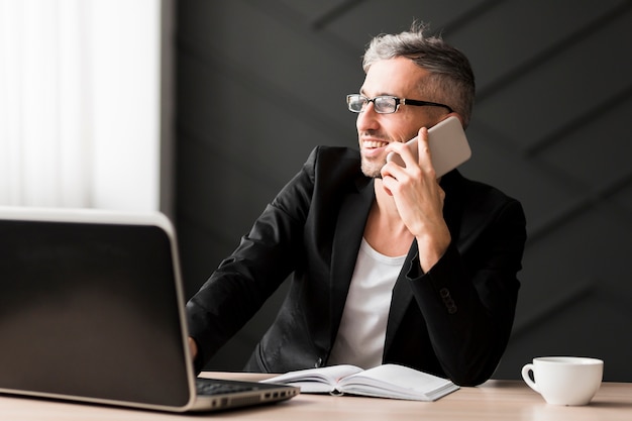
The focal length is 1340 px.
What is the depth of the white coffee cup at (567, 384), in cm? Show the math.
Endpoints: (521, 376), (603, 376)
True span ~ 8.9 cm
Span in pixels = 603 - 521 = 82 px
Depth = focal length * true span / span in pixels = 1340 * 8.9 / 82 = 145.4 cm
